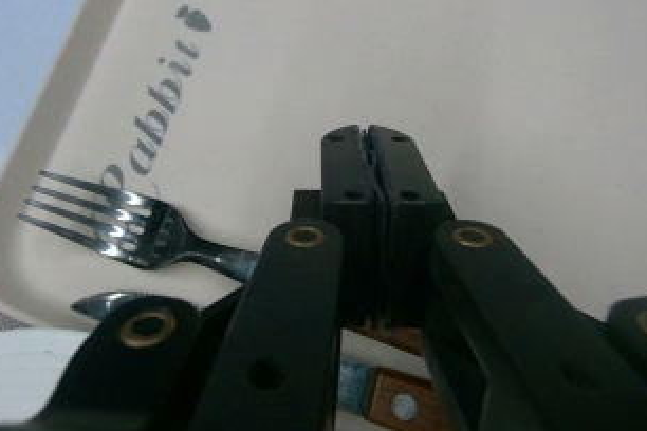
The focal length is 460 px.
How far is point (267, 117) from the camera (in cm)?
16.1
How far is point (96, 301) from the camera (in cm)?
15.6
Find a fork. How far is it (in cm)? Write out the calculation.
Pixel: (153, 237)
Edges: (129, 262), (150, 198)
Size in the image = √((150 − 129)² + (262 − 198)²) = 67 px
Actual size ≈ 2.3 cm
Depth = focal length × actual size / size in the image = 460 × 2.3 / 67 = 15.8 cm
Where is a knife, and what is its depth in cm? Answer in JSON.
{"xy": [385, 396], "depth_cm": 11.3}
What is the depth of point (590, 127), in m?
0.13
